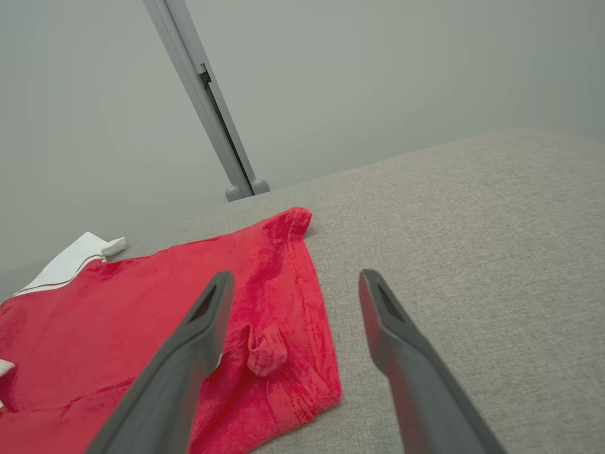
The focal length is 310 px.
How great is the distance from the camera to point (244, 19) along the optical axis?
57.8cm

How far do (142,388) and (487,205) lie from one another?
0.304 meters

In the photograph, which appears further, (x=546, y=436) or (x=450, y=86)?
(x=450, y=86)

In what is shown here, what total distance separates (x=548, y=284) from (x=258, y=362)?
19.7 cm

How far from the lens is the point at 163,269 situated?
324 millimetres

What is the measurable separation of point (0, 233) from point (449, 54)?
1.178m

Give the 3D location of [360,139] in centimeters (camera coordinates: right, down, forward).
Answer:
(12.7, -19.3, 71.4)

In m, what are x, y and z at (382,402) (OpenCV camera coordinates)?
(0.047, 0.102, 0.173)

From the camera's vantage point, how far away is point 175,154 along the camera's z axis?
714mm

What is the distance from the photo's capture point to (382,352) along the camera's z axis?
0.084 metres

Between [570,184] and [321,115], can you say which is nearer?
[570,184]

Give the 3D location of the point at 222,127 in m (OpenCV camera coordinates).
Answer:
(-0.178, -0.218, 0.696)

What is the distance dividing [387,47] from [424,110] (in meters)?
0.152

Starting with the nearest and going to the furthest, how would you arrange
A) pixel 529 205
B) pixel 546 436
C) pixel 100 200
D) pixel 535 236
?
pixel 546 436 → pixel 535 236 → pixel 529 205 → pixel 100 200

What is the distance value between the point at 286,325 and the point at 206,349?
145 mm

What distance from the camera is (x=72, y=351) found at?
0.260m

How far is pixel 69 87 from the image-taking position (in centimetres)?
62.0

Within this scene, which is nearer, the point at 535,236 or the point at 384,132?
the point at 535,236

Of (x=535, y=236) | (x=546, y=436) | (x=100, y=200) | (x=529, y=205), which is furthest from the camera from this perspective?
(x=100, y=200)

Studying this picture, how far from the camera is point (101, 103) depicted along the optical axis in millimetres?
640

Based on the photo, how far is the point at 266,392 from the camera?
177mm

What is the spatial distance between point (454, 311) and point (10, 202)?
101.5 cm

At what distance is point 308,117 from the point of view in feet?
2.241
